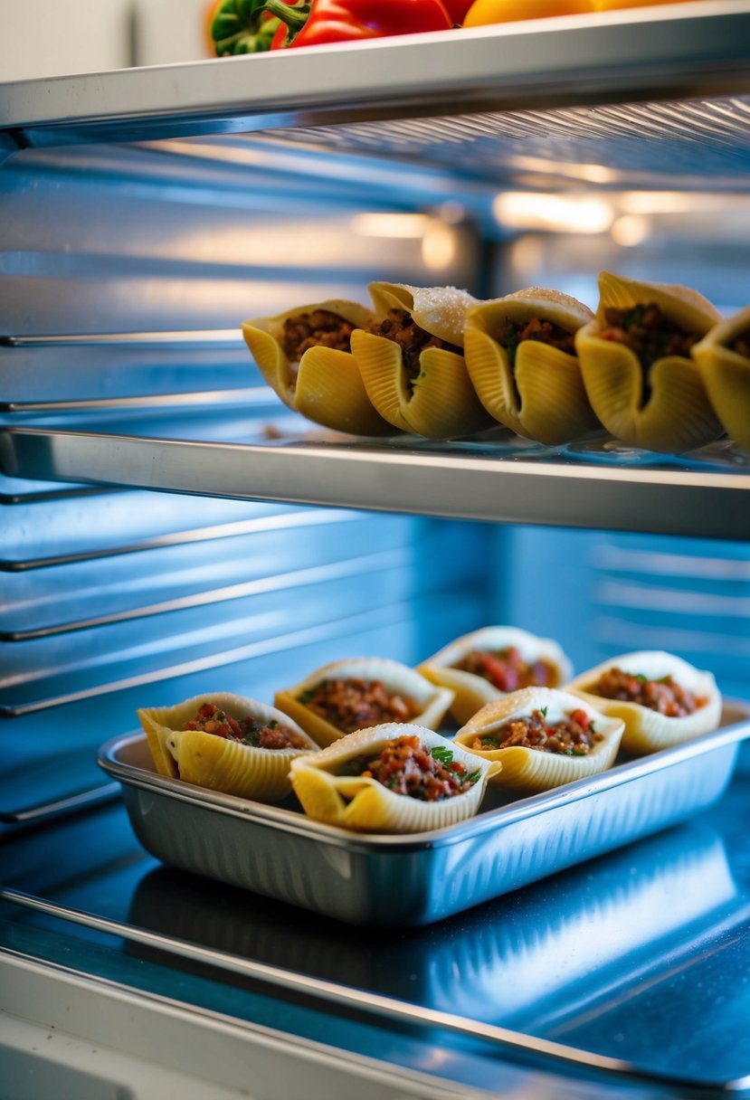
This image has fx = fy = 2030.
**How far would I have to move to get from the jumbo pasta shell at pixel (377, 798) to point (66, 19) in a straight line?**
30.8 centimetres

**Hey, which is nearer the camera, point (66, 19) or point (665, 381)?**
Point (665, 381)

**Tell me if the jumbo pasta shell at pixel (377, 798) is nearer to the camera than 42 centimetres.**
No

